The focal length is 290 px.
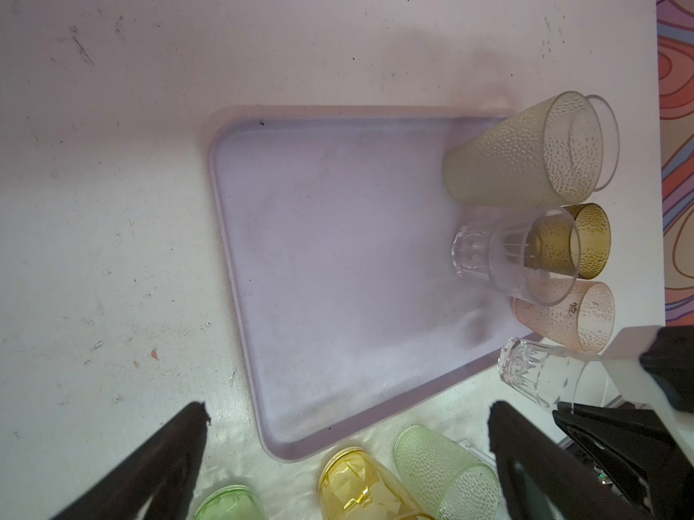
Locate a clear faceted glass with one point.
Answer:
(532, 373)

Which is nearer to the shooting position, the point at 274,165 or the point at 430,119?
the point at 274,165

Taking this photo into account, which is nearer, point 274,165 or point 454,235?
point 274,165

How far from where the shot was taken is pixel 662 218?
0.542 meters

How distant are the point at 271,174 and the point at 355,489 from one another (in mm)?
267

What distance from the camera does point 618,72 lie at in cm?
45.3

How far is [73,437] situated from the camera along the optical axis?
19.7cm

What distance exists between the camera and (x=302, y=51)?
24.4cm

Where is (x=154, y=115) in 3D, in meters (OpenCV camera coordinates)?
(-0.136, -0.095, 0.203)

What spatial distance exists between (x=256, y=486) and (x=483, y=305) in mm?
291

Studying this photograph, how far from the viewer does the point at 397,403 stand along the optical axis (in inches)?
11.83

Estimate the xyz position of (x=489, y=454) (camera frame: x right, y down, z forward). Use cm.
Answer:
(18.1, 23.1, 37.4)

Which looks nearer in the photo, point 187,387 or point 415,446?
point 187,387

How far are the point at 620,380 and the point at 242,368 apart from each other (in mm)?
253

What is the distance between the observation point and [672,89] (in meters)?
0.531

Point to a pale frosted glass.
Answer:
(514, 153)

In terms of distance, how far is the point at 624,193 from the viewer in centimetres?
48.1

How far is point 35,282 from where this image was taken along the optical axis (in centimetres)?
18.3

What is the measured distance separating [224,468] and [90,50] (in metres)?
0.300
